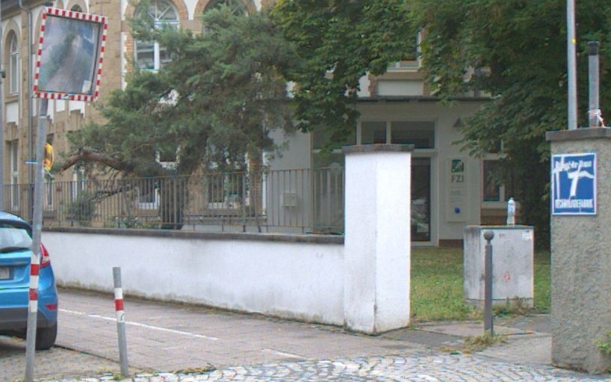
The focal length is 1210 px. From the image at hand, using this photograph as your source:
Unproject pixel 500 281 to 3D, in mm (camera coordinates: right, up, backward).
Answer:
(2283, -1020, -14650)

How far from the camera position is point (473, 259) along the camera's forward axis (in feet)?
48.4

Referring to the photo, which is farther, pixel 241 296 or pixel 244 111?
pixel 244 111

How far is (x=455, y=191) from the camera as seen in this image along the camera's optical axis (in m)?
32.4

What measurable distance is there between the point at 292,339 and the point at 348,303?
42.6 inches

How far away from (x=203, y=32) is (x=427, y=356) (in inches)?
728

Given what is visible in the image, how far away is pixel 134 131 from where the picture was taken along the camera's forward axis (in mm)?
26667

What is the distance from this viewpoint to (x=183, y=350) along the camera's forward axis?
11.9 meters

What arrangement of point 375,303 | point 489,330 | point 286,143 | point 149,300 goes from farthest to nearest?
point 286,143 → point 149,300 → point 375,303 → point 489,330

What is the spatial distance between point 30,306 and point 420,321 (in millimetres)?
4384

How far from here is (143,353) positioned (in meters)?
11.7

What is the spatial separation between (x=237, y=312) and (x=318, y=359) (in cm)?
416

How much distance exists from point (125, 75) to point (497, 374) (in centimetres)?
1945

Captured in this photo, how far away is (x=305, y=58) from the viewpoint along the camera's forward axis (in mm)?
27088

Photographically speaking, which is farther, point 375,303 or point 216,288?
point 216,288

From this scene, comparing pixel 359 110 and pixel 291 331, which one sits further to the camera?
pixel 359 110

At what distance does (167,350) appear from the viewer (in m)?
12.0

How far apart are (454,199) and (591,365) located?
72.3 feet

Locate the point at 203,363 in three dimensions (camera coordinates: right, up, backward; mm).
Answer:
(-943, -1528, -11158)

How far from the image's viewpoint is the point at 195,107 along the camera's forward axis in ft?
89.5

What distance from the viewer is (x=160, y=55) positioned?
112 feet

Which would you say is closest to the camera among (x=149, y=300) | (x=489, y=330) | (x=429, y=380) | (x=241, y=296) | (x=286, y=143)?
(x=429, y=380)

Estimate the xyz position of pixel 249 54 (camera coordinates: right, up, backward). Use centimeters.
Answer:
(-124, 284, -2659)
